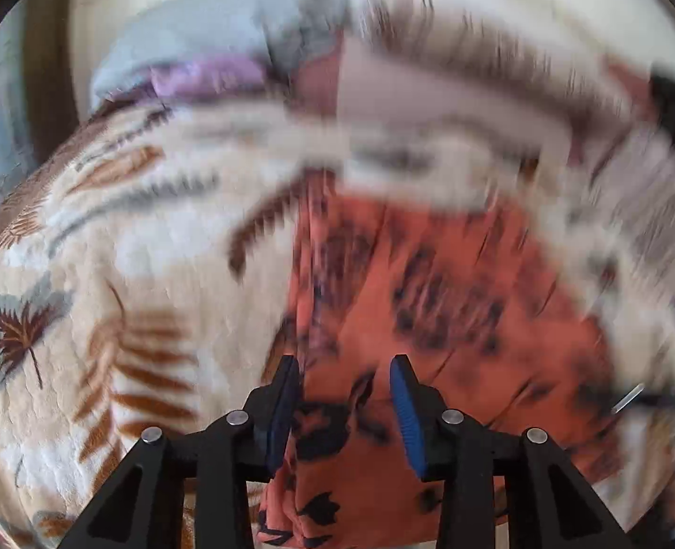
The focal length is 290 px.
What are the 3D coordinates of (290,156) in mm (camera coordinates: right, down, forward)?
(-65, -163, 375)

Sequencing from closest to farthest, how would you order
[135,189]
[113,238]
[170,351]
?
1. [170,351]
2. [113,238]
3. [135,189]

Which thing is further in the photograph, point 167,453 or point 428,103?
point 428,103

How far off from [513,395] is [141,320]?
26.2cm

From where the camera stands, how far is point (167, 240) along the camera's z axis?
237 millimetres

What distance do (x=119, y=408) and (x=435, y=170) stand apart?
0.48 meters

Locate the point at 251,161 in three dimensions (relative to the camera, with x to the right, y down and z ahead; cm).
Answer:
(-11.1, -14.7, 34.8)

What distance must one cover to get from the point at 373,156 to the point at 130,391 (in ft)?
1.39

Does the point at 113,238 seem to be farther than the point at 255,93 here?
No

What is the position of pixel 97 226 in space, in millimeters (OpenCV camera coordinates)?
(-264, -55, 236)

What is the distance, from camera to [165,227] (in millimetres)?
249

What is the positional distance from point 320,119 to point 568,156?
2.187 ft

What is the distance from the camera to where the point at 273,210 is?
288 mm

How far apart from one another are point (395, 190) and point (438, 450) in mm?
331

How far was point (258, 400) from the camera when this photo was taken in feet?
0.28

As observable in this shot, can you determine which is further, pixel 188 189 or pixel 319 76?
pixel 319 76

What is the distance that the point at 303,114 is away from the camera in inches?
20.14

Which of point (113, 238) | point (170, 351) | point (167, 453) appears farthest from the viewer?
point (113, 238)

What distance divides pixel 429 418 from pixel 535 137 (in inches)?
29.80

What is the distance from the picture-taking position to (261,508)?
110 millimetres

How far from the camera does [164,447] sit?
2.33 inches

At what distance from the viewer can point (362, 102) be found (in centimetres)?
53.7

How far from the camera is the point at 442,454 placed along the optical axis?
0.06m
